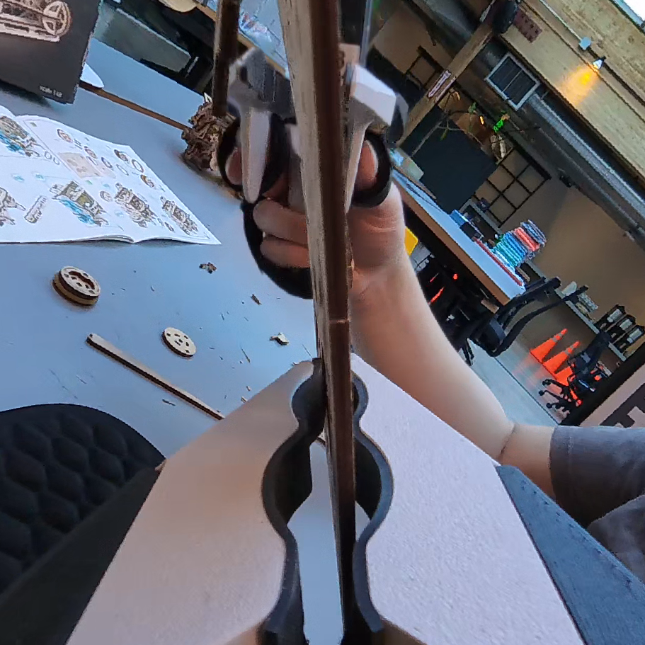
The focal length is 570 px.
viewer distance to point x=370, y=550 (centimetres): 7.5
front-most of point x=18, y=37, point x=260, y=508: point x=260, y=508
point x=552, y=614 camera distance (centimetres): 6.5
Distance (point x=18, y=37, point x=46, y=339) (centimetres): 31.4
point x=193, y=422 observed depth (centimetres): 34.9
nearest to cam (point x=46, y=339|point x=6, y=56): point x=46, y=339
